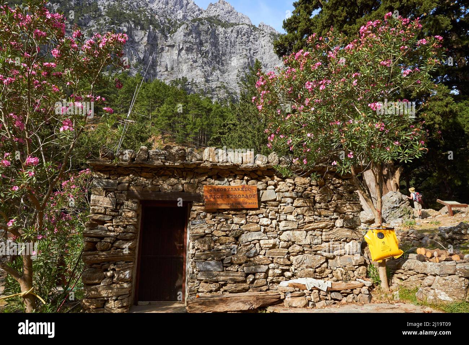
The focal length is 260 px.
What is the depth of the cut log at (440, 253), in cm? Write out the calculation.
Edge pixels: (432, 253), (448, 253)
Actual size ≈ 35.5 cm
Size in the image = 448 − 432 = 16 px
Distance from the camera = focal length × actual size / size in the image = 260 × 35.5 / 16 = 576.9 cm
